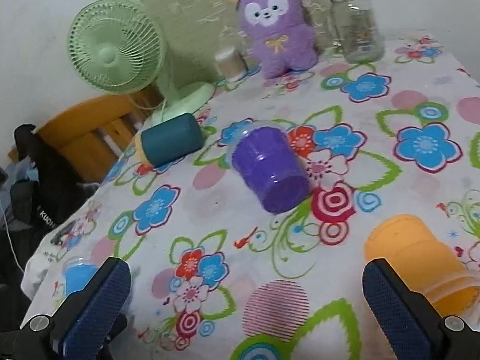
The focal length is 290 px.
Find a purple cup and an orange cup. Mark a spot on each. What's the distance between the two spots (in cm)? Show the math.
Purple cup: pixel (272, 166), depth ≈ 28.2 cm
Orange cup: pixel (424, 263), depth ≈ 13.6 cm
Difference in the image plane ≈ 9.4 cm
Depth difference = 28.2 − 13.6 = 14.6 cm
Distance = √(difference in the image plane² + depth difference²) = √(9.4² + 14.6²) = 17.4 cm
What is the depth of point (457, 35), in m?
0.483
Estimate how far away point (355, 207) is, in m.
0.267
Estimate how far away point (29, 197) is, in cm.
85.0
